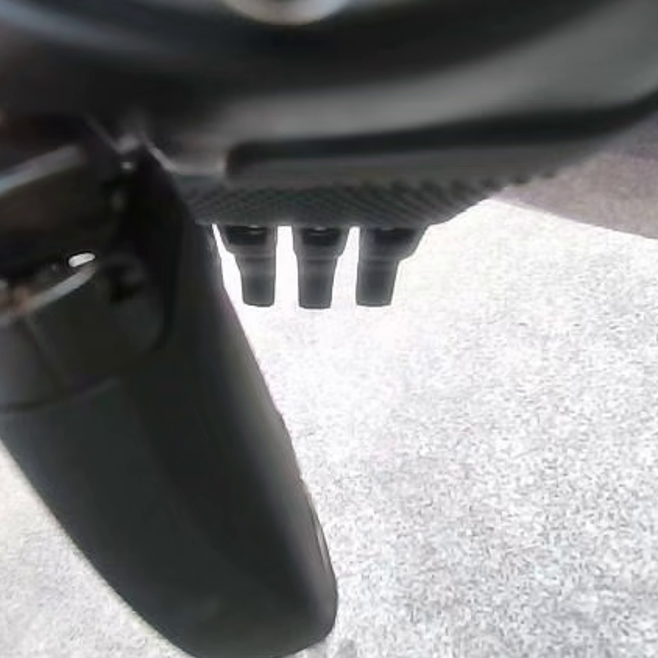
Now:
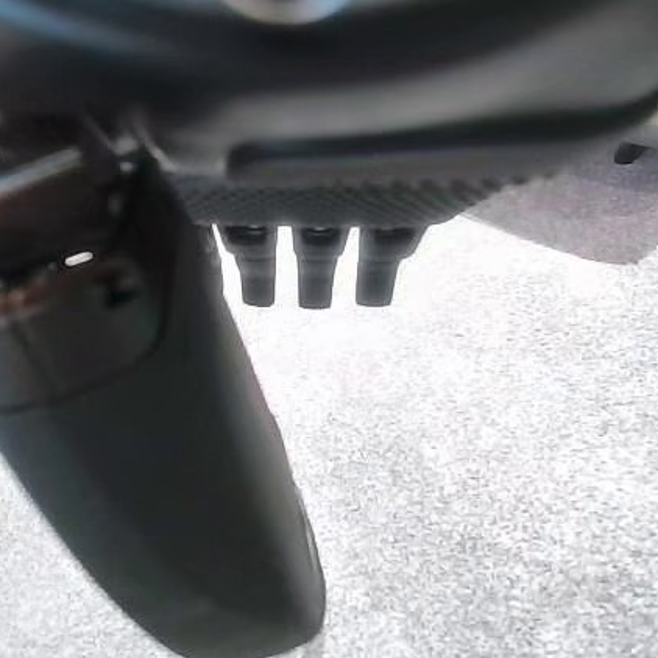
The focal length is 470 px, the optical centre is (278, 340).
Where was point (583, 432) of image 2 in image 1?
out of view
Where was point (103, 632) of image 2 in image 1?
hidden
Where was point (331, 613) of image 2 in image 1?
[413, 609]
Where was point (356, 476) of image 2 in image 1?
[426, 471]
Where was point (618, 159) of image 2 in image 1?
out of view
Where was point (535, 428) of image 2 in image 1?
[612, 413]
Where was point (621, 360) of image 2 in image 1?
out of view
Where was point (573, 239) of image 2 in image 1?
[633, 219]
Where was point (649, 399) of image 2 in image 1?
out of view
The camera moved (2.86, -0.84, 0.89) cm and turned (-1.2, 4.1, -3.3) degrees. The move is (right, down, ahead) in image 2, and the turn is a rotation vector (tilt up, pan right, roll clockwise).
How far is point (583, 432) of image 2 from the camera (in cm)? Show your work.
In image 1: out of view, so can't triangulate
Depth ≈ 43.0 cm
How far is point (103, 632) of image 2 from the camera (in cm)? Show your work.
In image 1: hidden, so can't triangulate
Depth ≈ 46.8 cm
